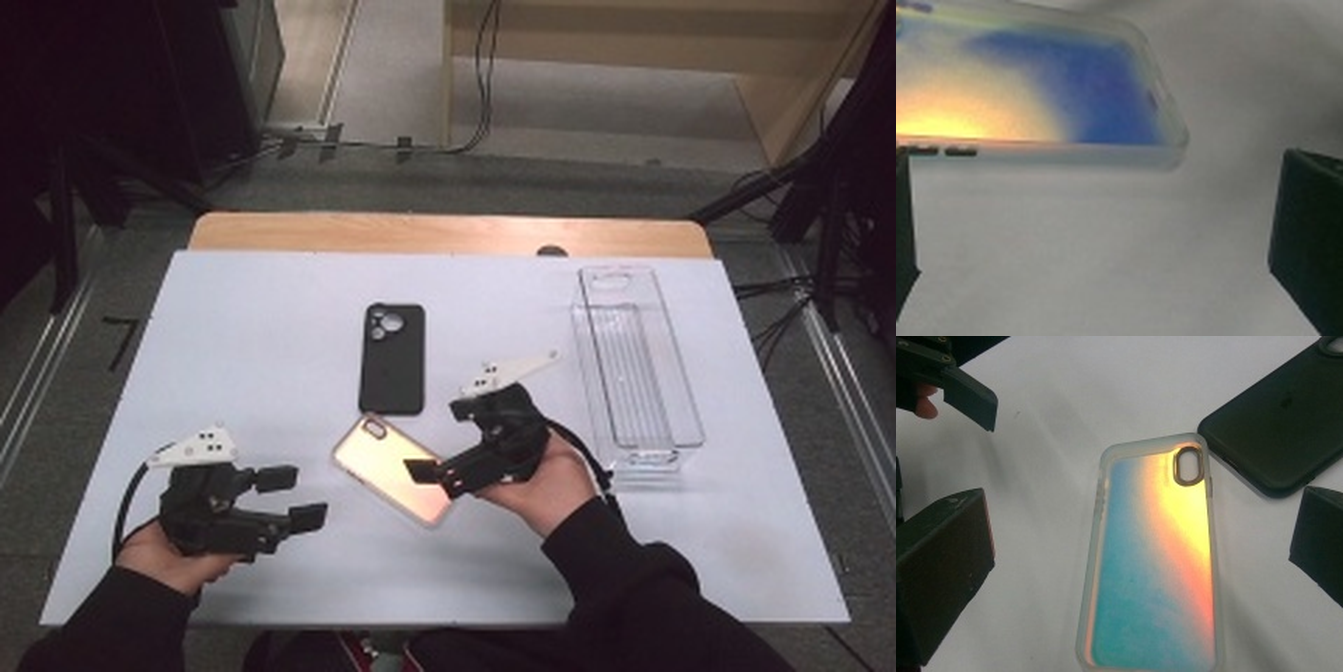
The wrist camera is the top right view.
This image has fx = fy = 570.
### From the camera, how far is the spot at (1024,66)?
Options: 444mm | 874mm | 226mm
226mm

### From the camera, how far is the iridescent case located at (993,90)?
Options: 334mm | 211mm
211mm

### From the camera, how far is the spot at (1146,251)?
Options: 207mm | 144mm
207mm

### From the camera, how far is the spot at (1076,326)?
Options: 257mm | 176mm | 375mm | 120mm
176mm

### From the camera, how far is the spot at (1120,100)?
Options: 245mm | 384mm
245mm

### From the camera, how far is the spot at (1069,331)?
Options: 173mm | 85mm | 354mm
173mm

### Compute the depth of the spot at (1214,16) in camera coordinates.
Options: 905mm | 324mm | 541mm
324mm

